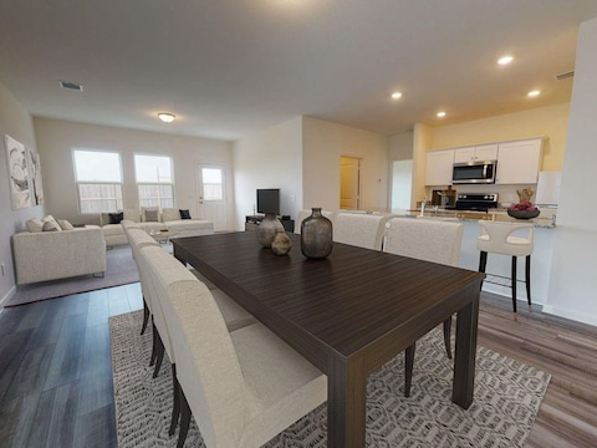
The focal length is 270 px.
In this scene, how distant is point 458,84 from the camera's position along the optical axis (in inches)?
138

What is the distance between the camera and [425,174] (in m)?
5.66

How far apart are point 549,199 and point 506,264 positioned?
7.20 ft

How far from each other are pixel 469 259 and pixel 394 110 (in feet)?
9.40

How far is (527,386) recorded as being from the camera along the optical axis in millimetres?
1592

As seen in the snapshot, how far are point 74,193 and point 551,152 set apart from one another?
919 centimetres

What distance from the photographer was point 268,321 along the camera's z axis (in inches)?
40.3

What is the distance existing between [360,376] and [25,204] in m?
5.12

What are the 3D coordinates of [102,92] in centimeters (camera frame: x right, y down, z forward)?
(-282, -190, 396)

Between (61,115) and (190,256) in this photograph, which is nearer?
(190,256)

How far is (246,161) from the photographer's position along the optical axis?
23.3 ft

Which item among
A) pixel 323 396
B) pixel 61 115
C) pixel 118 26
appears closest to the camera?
pixel 323 396

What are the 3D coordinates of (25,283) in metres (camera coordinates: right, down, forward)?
(-3.30, 0.72, 3.36)

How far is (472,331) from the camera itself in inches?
52.7

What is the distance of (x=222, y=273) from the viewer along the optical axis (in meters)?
1.41

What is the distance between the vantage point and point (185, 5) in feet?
6.89

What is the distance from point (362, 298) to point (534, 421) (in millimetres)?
1243

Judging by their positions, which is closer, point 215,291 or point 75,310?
point 215,291

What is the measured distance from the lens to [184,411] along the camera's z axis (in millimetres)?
1176

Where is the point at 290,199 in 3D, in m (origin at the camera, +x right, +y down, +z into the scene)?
(-0.16, -0.51, 5.68)

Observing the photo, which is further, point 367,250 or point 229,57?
point 229,57

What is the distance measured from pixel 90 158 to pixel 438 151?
751 cm

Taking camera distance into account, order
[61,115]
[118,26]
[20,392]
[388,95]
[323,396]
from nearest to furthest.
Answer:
[323,396] → [20,392] → [118,26] → [388,95] → [61,115]
